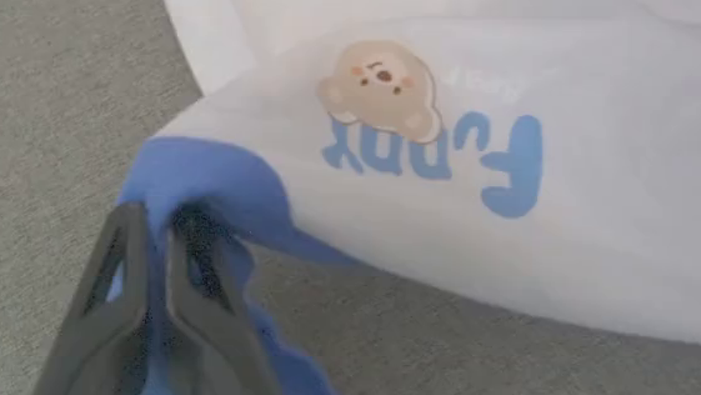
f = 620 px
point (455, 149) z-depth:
150 mm.
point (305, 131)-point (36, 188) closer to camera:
Point (305, 131).
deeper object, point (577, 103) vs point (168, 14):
Point (168, 14).
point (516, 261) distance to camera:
152 mm.
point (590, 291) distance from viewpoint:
156 mm.
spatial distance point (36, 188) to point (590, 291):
175 mm.
